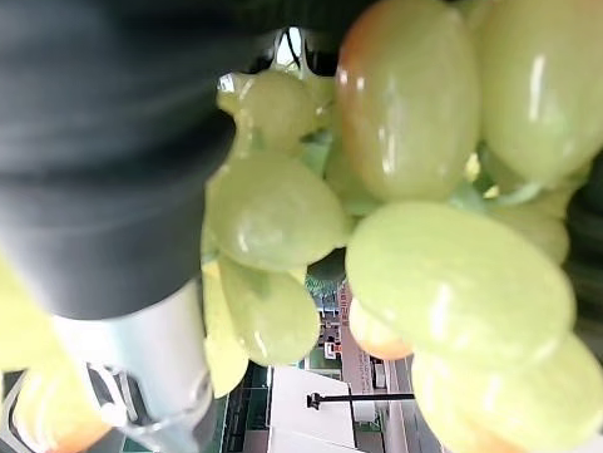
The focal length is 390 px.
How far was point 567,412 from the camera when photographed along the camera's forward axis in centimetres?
7.0

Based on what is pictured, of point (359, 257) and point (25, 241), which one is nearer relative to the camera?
point (25, 241)

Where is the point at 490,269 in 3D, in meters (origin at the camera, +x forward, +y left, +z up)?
(0.065, -0.029, -0.007)

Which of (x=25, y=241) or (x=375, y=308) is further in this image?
(x=375, y=308)

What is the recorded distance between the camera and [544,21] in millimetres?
62

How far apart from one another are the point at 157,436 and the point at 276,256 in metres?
0.040

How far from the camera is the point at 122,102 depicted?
1.70 inches

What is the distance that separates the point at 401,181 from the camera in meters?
0.067

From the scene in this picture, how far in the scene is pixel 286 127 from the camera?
3.27 inches

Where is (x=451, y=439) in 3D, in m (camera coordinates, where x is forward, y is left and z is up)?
(0.084, -0.031, -0.045)

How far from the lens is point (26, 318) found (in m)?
0.072

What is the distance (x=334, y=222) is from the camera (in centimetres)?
7.2

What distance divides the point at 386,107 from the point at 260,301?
1.79 inches

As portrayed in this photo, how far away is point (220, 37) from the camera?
1.93 inches

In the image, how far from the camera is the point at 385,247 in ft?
0.223

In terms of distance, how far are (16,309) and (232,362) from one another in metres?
0.047

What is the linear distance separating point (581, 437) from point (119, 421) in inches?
3.16

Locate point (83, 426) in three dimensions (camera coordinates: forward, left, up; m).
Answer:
(0.085, 0.050, -0.046)

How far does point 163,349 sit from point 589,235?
7.9cm

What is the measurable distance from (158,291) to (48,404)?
5.2 cm
